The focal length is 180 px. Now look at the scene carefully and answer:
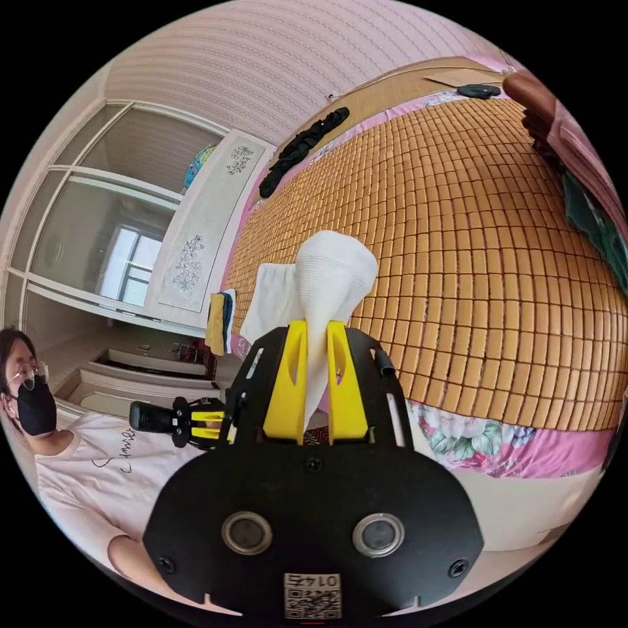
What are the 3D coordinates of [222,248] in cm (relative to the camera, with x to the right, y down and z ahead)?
(-81.9, -63.5, 140.8)

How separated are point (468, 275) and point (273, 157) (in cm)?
204.1

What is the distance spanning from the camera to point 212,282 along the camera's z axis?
1402 mm

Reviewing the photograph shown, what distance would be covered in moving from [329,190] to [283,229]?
26.2 cm

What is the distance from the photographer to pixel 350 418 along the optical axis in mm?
63

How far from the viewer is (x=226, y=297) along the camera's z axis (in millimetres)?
968

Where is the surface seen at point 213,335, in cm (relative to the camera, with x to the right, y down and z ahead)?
(-57.9, 7.8, 94.2)

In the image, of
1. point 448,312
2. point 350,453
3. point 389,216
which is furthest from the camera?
point 389,216

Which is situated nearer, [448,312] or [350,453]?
[350,453]

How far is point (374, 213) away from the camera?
39.6 centimetres

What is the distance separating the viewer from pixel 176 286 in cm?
122.1

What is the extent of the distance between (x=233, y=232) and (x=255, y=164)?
84.1 cm

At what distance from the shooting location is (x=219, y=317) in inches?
37.44

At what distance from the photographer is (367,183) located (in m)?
0.427

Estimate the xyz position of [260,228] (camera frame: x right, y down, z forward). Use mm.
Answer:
(-321, -538, 956)

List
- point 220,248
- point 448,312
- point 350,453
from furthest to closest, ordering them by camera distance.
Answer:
1. point 220,248
2. point 448,312
3. point 350,453

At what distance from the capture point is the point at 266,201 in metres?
1.049

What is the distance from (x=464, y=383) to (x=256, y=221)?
1.283 meters

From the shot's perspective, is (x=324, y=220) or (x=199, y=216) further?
(x=199, y=216)

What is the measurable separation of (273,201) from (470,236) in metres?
1.052

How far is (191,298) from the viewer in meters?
1.311

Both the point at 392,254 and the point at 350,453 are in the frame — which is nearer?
the point at 350,453

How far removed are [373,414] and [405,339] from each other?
26.9 centimetres
